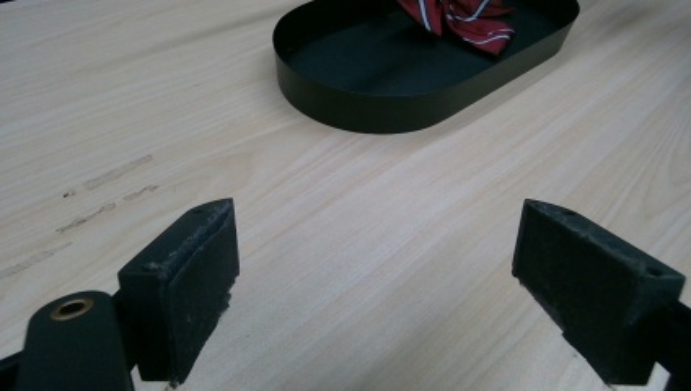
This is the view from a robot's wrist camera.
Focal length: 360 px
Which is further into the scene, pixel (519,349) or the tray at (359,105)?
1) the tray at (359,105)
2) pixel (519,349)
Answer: 1
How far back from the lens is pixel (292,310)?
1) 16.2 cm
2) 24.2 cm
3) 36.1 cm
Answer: 1
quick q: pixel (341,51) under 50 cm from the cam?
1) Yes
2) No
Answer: 1
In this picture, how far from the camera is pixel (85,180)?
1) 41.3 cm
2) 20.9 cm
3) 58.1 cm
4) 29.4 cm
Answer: 2
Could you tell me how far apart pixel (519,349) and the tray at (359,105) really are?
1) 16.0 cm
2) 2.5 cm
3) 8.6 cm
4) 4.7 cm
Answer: 1
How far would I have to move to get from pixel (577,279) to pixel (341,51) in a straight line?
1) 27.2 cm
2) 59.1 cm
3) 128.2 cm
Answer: 1
